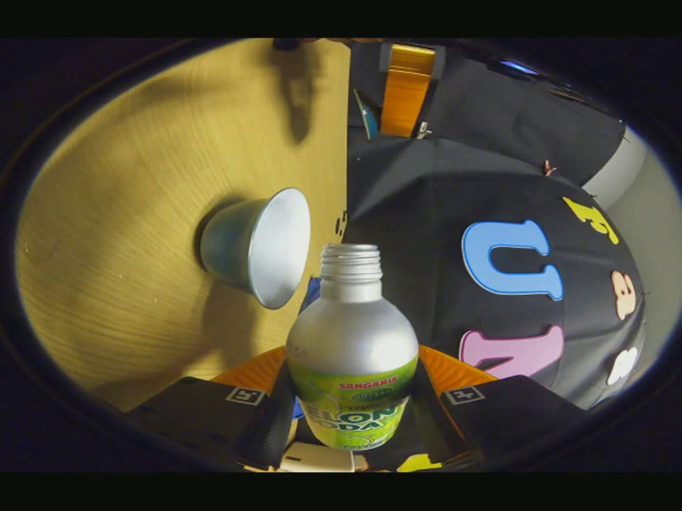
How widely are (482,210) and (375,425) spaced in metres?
0.610

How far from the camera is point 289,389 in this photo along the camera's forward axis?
0.099 m

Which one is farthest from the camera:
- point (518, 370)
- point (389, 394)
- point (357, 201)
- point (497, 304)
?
point (357, 201)

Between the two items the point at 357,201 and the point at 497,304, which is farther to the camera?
the point at 357,201

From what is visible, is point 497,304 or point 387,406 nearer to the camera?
point 387,406

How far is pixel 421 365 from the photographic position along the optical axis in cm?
10.4

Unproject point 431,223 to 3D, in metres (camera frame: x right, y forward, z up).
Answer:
(0.230, 0.539, 0.095)

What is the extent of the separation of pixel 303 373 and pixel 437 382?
0.210 ft

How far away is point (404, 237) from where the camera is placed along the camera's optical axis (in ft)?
1.836

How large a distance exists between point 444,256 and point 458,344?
0.257 metres

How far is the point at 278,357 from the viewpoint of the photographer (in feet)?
0.386

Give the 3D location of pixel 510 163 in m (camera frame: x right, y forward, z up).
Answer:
(0.486, 0.471, 0.311)

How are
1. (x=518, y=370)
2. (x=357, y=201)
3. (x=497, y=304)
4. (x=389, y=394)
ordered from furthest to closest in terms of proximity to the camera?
1. (x=357, y=201)
2. (x=497, y=304)
3. (x=518, y=370)
4. (x=389, y=394)

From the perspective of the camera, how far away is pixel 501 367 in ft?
1.139

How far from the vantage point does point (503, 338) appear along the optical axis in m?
0.422

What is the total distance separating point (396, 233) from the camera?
1.863ft

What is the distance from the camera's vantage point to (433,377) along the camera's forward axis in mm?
89

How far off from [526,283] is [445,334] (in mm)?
259

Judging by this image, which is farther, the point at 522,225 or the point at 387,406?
the point at 522,225

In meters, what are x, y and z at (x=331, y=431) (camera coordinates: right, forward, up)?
(-0.008, 0.100, -0.124)

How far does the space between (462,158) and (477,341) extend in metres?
0.544

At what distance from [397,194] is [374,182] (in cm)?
7.7

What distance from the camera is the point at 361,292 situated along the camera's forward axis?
0.331 feet
